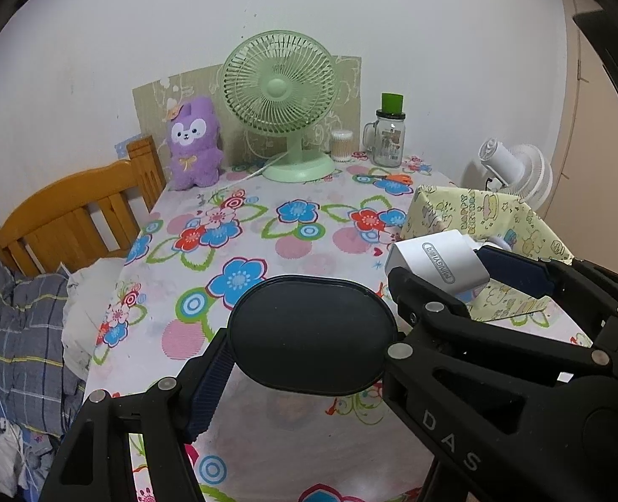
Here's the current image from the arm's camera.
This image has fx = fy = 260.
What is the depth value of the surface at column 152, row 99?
Roughly 19 inches.
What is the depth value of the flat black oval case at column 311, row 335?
Roughly 4 inches.
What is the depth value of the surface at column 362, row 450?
Roughly 7 inches.
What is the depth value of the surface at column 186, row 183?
Roughly 22 inches.
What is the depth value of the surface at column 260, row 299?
Roughly 5 inches.
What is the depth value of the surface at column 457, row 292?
Roughly 4 inches.
